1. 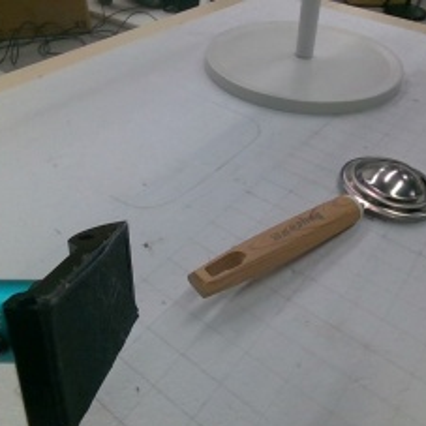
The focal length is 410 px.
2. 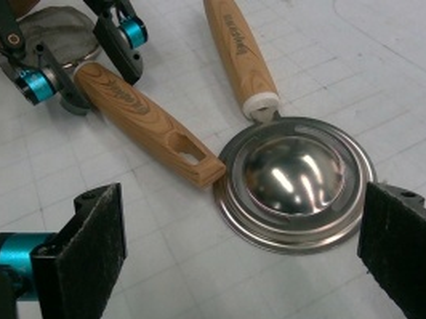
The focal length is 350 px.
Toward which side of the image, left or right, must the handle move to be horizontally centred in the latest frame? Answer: Right
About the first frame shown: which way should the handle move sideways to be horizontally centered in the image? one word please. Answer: Left
